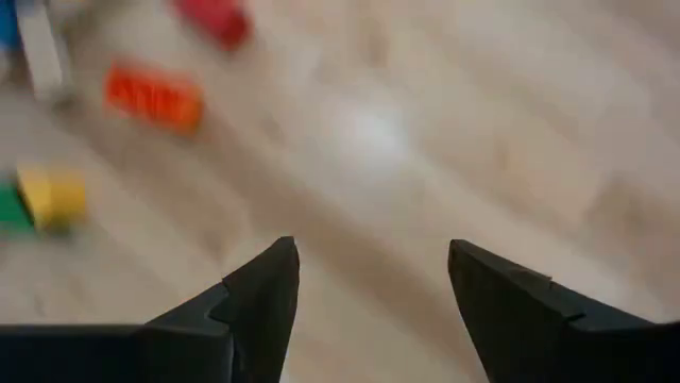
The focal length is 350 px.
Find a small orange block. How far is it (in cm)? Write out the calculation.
Pixel: (154, 95)
Opposite edges: (108, 76), (201, 113)
Size in the image = √((201 - 108)² + (113 - 76)²) = 100 px
Physical size ≈ 7.1 cm
Depth = focal length · physical size / size in the image = 350 · 7.1 / 100 = 24.9 cm
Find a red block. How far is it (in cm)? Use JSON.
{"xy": [218, 15], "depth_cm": 24.0}
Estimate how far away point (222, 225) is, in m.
0.26
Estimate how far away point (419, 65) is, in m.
0.26
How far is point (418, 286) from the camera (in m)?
0.25
